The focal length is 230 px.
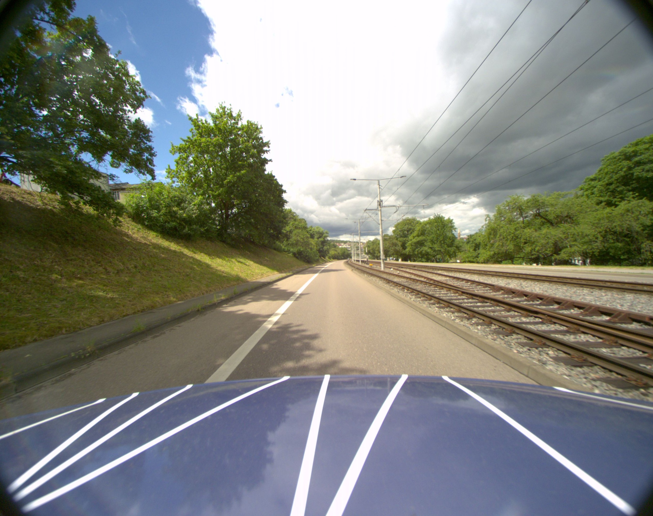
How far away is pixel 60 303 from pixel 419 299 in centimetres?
1090

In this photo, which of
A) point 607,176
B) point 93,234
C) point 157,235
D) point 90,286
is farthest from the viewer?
point 607,176

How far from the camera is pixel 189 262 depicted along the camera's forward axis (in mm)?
14266

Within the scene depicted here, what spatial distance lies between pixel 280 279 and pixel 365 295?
9051 mm

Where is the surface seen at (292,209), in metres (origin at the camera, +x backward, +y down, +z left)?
(-65.42, -14.64, 10.09)

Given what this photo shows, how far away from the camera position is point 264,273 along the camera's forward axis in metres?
20.1

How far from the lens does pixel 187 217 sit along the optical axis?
18.0 metres

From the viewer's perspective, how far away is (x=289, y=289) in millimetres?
13024

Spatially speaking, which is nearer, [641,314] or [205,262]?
[641,314]

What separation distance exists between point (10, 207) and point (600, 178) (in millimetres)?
57112

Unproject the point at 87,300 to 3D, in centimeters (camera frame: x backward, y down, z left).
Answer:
(-640, 111, 672)

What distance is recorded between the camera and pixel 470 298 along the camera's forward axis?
8.06 meters

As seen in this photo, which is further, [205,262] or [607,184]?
[607,184]

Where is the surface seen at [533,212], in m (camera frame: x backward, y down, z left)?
(-32.16, -6.68, -28.91)

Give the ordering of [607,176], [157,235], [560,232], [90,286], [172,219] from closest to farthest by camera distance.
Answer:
[90,286] → [157,235] → [172,219] → [560,232] → [607,176]

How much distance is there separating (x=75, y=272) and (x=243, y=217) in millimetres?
25451

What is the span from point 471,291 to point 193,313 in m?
11.1

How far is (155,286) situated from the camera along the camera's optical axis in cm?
893

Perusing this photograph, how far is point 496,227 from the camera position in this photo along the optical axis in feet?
104

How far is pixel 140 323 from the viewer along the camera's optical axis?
6.04 metres

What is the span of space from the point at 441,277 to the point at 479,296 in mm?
7355

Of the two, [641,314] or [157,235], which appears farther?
[157,235]

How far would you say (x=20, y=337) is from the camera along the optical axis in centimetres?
434
